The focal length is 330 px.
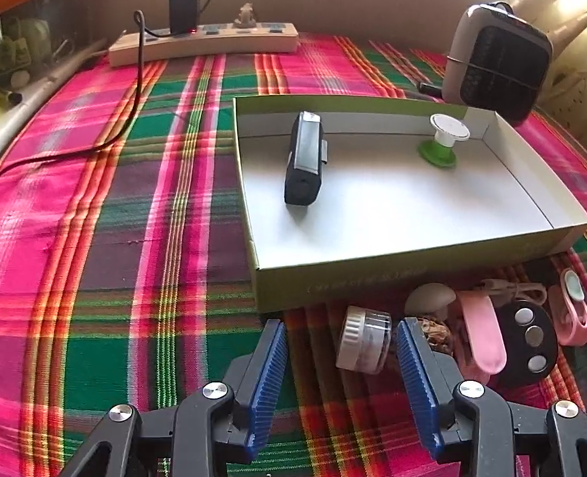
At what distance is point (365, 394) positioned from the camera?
0.129m

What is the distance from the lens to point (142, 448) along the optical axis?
6.5cm

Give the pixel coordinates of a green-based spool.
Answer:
(445, 141)

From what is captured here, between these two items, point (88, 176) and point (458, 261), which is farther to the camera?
point (88, 176)

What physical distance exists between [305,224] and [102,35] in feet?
1.938

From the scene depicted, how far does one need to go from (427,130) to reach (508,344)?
19.7cm

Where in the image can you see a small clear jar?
(365, 340)

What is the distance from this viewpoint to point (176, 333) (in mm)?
141

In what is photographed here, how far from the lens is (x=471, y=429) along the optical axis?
6.1 centimetres

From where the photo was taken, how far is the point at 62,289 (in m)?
0.147

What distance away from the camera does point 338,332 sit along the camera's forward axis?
147mm

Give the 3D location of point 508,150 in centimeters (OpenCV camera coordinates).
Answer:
(19.4, -8.3, 24.6)

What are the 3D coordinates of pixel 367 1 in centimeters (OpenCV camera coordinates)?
(11.4, -42.4, 46.1)

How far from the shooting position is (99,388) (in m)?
0.119

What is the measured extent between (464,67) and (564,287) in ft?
0.801

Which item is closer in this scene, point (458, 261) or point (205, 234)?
point (458, 261)

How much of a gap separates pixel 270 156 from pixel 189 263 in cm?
9.8

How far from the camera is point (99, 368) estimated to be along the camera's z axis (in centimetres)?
12.5

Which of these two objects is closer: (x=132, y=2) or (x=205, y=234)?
(x=205, y=234)
